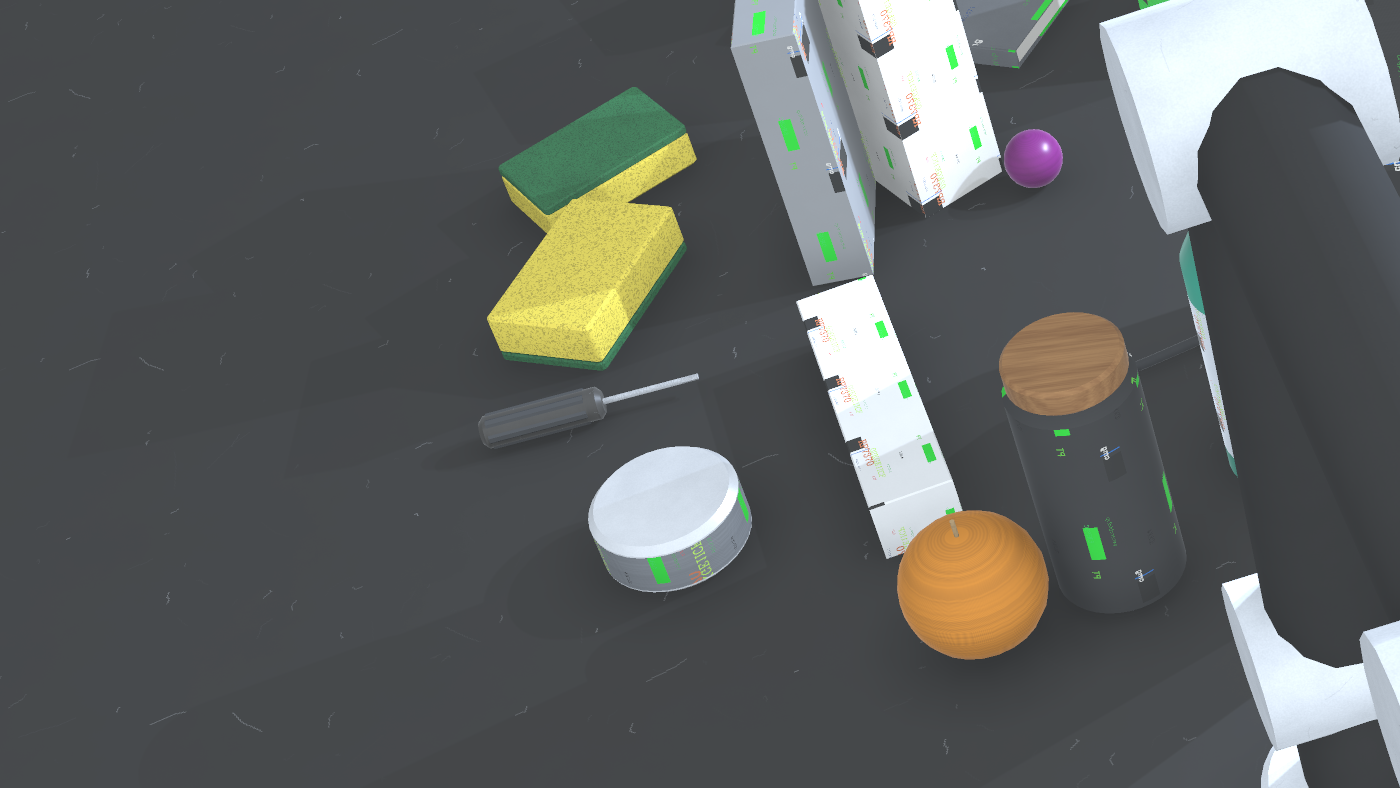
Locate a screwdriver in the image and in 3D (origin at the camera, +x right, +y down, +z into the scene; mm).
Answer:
[554, 414], at (-84, 12, 1800)

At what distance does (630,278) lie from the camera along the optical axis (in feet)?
6.089

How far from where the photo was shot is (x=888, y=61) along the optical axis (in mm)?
1794

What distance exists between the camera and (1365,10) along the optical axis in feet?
3.389

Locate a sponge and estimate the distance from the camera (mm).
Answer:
[587,284], 1854 mm

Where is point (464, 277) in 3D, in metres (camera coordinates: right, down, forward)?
(-0.147, -0.073, 1.955)

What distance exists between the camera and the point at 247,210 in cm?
208.4

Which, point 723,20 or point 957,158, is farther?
point 723,20

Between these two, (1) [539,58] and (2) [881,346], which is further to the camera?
(1) [539,58]

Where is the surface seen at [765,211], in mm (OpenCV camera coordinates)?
(40, -112, 1916)

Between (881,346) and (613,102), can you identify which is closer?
(881,346)

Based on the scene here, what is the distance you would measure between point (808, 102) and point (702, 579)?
0.282 meters

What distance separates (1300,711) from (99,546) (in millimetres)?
811

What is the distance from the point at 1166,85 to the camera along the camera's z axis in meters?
1.037

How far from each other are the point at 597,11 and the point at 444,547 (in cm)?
51.9

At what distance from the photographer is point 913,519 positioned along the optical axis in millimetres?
1640

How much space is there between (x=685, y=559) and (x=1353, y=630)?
1.513 ft

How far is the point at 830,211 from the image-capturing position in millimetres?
1808

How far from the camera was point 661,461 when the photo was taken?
1712mm
